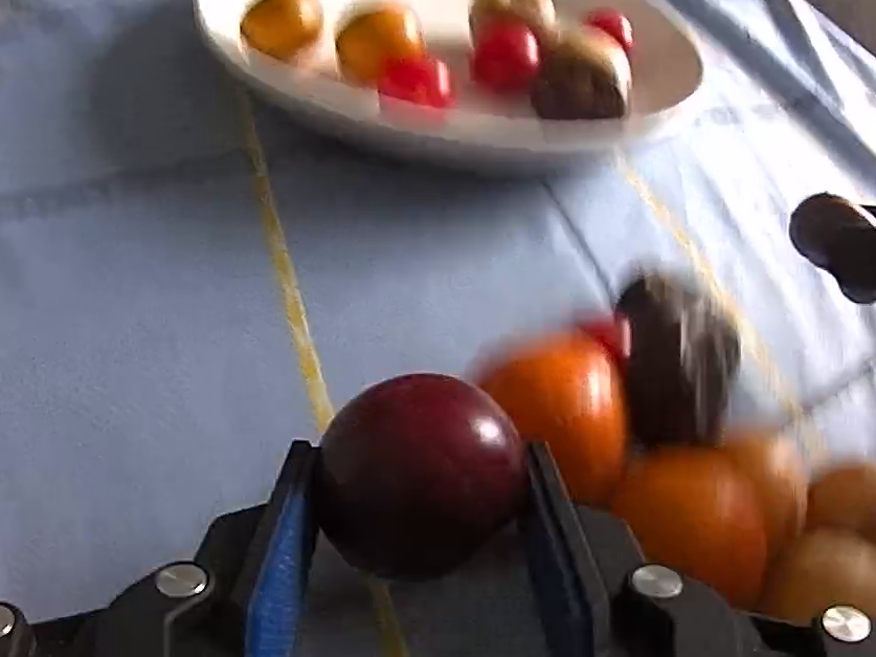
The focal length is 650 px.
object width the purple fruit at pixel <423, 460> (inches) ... 1.5
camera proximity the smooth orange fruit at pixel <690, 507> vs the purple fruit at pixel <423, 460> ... purple fruit
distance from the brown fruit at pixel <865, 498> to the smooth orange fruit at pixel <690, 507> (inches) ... 2.7
